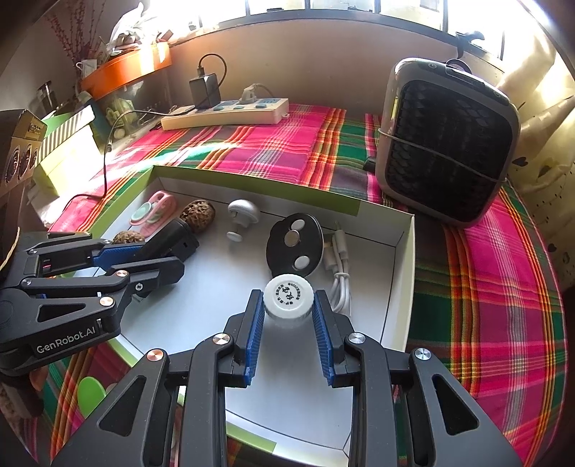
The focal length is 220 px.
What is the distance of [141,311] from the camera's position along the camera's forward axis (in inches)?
5.16

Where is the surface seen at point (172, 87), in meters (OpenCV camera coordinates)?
(-0.321, -0.436, 0.452)

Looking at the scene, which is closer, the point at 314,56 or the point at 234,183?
the point at 234,183

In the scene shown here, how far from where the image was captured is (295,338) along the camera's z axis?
0.120m

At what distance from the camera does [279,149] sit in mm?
255

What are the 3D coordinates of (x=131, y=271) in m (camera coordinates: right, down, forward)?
(-0.093, 0.018, 0.109)

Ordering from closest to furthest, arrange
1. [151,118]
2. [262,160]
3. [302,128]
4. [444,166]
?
[444,166] → [262,160] → [302,128] → [151,118]

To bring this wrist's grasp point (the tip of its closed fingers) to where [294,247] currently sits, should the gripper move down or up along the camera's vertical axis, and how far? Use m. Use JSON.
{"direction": "up", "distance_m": 0.033}

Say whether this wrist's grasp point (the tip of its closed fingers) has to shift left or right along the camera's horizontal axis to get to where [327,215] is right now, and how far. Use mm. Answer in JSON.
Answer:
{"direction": "right", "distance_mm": 29}

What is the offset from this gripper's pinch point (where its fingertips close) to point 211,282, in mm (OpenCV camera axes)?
(-52, -8, 16)

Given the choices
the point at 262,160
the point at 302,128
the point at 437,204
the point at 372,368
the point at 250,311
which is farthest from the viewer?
the point at 302,128

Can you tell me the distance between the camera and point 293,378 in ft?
0.345

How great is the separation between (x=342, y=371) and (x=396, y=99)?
17.3 cm

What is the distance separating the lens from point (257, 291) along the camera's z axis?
4.61 inches

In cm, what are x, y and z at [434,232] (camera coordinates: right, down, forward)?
(13.0, -0.8, 16.3)

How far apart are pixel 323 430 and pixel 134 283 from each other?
132mm

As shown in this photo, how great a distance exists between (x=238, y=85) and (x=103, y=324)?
546 millimetres

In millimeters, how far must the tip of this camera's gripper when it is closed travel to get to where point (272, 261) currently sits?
29

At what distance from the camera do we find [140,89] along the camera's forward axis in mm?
362

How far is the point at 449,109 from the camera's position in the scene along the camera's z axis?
0.101 metres

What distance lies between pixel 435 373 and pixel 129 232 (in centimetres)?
20.9

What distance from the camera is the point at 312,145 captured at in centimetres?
26.2

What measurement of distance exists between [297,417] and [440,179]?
0.189 m

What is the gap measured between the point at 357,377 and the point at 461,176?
0.517ft

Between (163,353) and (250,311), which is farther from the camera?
(250,311)

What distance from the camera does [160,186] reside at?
208 millimetres

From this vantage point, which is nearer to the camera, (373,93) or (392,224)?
(392,224)
